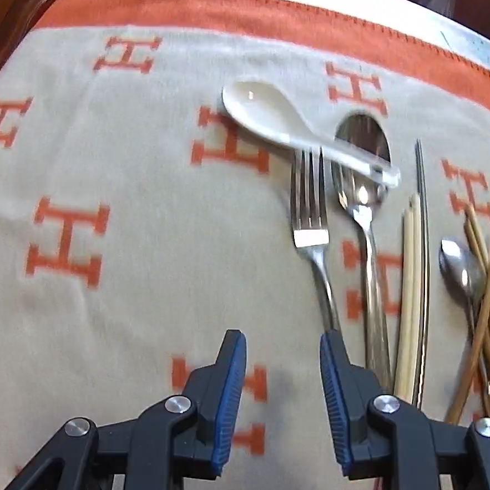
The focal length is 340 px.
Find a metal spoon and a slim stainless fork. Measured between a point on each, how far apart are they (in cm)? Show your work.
Metal spoon: pixel (362, 194), depth ~ 19.1 cm
Slim stainless fork: pixel (307, 182), depth ~ 19.3 cm
Offset in the image plane ~ 3.3 cm
Depth offset = 19.3 - 19.1 = 0.2 cm
Straight-line distance = sqrt(offset in the image plane**2 + depth offset**2) = sqrt(3.3**2 + 0.2**2) = 3.3 cm
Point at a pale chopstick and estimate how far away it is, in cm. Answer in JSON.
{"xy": [458, 405], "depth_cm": 16.4}
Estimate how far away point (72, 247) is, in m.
0.15
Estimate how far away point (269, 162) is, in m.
0.20
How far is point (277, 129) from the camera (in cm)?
19.8
